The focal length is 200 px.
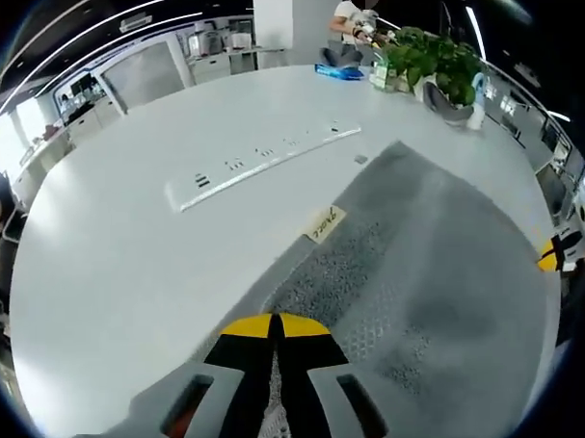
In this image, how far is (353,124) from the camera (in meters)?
0.30

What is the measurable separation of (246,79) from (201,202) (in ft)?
1.86

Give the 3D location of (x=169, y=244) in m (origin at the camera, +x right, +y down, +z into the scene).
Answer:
(-0.108, 0.023, 0.154)

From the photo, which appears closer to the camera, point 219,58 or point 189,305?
point 189,305

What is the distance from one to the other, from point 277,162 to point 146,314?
202 mm

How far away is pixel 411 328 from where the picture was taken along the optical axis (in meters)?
0.10

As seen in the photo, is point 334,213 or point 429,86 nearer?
point 334,213

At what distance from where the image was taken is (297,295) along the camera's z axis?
0.406ft

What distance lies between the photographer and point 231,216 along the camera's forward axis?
0.18 metres

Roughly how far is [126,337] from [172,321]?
0.160 ft

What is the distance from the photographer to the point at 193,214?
177 mm

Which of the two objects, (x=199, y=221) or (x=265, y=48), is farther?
(x=265, y=48)

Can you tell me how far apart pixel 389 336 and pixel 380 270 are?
0.159 ft

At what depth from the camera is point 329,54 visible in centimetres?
57.1

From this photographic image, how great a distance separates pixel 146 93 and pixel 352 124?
0.92 meters

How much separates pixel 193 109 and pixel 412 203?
452 mm

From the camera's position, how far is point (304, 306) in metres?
0.12

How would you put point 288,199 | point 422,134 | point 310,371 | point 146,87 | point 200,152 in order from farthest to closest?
point 146,87 → point 422,134 → point 200,152 → point 288,199 → point 310,371

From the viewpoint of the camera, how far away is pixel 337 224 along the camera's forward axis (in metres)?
0.16

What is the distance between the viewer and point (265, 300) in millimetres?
123

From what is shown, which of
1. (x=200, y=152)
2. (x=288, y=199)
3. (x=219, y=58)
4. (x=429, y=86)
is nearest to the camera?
(x=288, y=199)

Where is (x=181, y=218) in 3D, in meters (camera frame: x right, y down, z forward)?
(-0.105, -0.001, 0.174)

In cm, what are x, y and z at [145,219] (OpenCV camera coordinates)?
(-15.2, 0.1, 17.2)
